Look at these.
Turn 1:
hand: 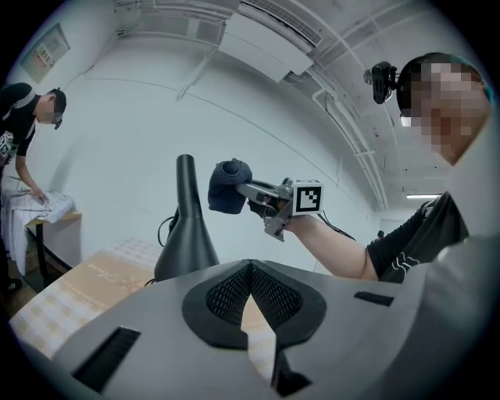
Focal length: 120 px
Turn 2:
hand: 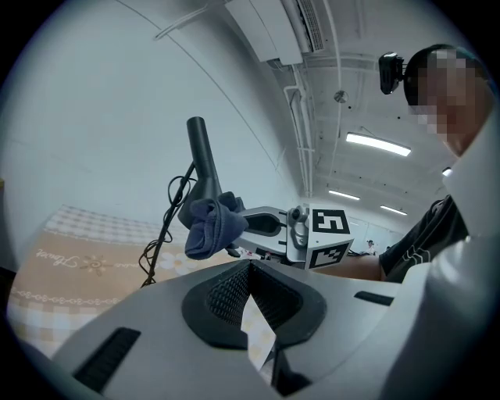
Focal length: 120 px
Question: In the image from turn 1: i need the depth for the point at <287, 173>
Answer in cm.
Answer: 135.6

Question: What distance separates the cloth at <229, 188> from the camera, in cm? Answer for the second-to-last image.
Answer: 27.1

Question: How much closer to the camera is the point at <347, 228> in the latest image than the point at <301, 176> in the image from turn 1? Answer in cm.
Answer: 132.4

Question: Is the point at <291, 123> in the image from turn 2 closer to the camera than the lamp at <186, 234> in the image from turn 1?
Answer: No

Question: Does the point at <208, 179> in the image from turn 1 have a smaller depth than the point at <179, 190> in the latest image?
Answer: No

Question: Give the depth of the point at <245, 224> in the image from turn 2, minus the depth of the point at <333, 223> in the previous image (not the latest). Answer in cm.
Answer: -161.8

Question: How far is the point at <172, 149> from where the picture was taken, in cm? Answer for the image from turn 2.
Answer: 80.1

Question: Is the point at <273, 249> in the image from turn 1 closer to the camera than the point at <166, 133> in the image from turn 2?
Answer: No

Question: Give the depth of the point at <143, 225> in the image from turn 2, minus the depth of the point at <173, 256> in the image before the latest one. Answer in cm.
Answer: 48.1

